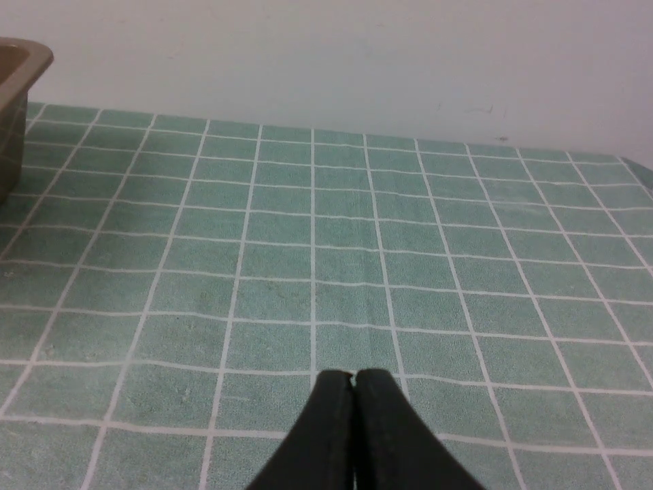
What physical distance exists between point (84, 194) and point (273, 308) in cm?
18.7

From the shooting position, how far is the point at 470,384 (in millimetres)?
330

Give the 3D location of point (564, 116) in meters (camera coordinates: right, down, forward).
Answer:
(0.222, -0.120, 0.577)

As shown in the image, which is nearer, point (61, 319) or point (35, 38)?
point (61, 319)

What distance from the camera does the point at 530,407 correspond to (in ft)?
1.05

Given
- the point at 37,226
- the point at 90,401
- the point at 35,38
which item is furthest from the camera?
the point at 35,38

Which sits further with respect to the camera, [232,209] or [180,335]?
[232,209]

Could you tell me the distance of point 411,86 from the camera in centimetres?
56.4

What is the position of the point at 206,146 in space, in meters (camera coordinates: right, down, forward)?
(-0.105, -0.086, 0.542)

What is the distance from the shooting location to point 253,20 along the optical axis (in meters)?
0.54

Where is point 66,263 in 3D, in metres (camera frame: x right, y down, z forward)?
(-0.163, 0.012, 0.390)

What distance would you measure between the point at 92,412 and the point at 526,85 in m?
0.45

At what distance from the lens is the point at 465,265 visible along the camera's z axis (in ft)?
1.39

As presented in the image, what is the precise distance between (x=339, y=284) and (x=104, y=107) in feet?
1.08

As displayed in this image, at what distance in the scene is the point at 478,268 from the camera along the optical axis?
0.42 metres

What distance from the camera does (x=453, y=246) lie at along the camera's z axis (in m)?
0.44

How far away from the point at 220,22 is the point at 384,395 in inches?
19.54

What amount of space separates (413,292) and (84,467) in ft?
0.70

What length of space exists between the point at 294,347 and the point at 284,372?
20mm

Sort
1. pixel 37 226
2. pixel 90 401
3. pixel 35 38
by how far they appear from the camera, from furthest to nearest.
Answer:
pixel 35 38 → pixel 37 226 → pixel 90 401

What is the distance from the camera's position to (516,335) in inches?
14.44

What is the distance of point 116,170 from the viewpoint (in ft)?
1.62
